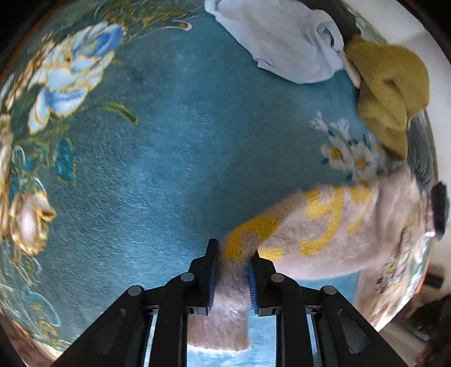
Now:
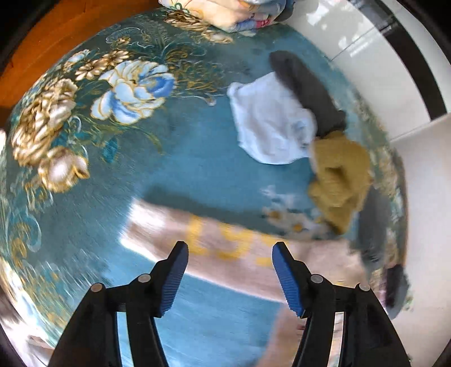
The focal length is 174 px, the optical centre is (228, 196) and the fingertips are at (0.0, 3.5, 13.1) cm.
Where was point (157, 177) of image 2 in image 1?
[145, 161]
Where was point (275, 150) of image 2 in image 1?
[308, 63]
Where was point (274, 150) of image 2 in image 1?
[307, 63]
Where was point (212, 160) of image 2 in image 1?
[223, 98]
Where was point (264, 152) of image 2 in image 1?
[295, 68]
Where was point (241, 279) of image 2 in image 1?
[331, 266]
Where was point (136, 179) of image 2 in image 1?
[112, 183]
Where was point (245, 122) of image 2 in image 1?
[250, 34]
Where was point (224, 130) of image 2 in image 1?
[223, 52]
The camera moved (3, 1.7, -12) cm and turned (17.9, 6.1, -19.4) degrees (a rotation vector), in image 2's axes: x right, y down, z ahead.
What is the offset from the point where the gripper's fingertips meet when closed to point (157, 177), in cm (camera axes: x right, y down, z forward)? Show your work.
Same point in image 1: (145, 161)
Lens distortion: small
With the camera's turn undone = (145, 161) rotated by (-17.9, -6.1, 19.4) degrees = (133, 185)
Parallax in x = 133 - 157 = -24 px
Pixels from centre = 133 - 228 = -95 px
Depth = (focal length × move right - pixels from centre × move ahead) / parallax = (174 × 3 - (-95) × (-12)) / (-24) = (522 - 1140) / (-24) = -618 / (-24) = 25.8 cm
Right of the camera ≈ -11.2 cm
Down from the camera ≈ -3.0 cm
Offset = (right, down, depth) - fingertips = (-11.2, -3.0, 25.8) - (0.0, 3.5, 13.1) = (-11.2, -6.5, 12.7) cm
Between the fingers? no
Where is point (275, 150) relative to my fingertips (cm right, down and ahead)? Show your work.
Same point in image 1: (308, 63)
Lens distortion: too large to triangulate
Depth by eye ≈ 31.8 cm
Right of the camera ≈ 9.0 cm
Down from the camera ≈ -8.7 cm
Offset = (right, down, depth) - fingertips = (9.0, -8.7, 31.8) - (0.0, 3.5, 13.1) = (9.0, -12.2, 18.7) cm
Between the fingers? no
